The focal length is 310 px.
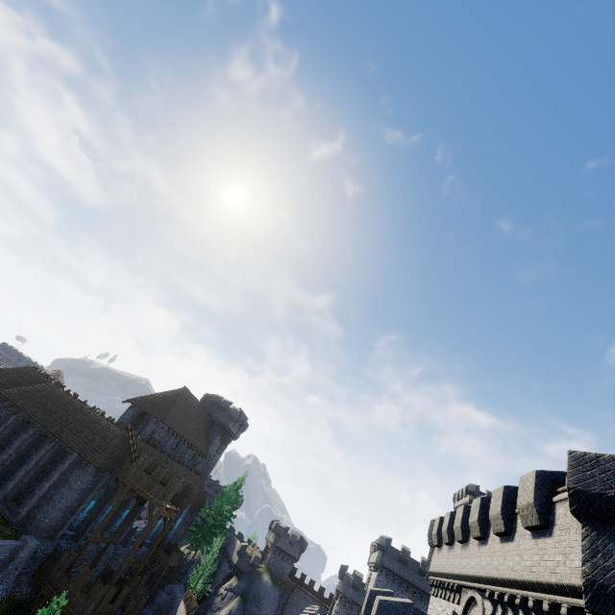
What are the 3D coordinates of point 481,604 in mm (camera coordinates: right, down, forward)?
(7856, 13397, 13852)

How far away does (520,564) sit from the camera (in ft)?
37.4

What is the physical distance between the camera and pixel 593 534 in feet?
27.2

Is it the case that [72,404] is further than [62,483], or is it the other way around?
[72,404]

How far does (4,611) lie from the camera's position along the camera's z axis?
22422mm

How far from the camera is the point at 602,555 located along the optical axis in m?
7.91

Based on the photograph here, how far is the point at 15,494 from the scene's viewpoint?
2598 centimetres

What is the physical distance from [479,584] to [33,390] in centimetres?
4233

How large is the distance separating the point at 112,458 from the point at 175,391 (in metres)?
14.7

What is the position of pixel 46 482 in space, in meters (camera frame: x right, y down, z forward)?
(-22.38, 15.04, 26.38)

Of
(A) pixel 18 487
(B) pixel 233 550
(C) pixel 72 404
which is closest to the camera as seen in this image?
(A) pixel 18 487

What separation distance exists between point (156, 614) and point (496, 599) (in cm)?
4381

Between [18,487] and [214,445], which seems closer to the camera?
[18,487]

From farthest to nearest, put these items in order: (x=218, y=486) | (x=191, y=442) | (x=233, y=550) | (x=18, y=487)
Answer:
(x=218, y=486)
(x=233, y=550)
(x=191, y=442)
(x=18, y=487)

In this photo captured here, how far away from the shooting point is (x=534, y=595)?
1011cm

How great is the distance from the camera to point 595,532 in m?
8.29

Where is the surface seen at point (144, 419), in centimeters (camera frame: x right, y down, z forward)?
(-2250, 1546, 4247)

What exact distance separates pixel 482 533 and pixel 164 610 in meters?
43.3

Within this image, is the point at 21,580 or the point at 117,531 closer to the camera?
the point at 21,580

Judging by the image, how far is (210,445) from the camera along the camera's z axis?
50.6 metres

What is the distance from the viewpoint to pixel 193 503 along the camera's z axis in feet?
145

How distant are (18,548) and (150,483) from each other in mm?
8844

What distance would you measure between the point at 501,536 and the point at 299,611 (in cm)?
6134
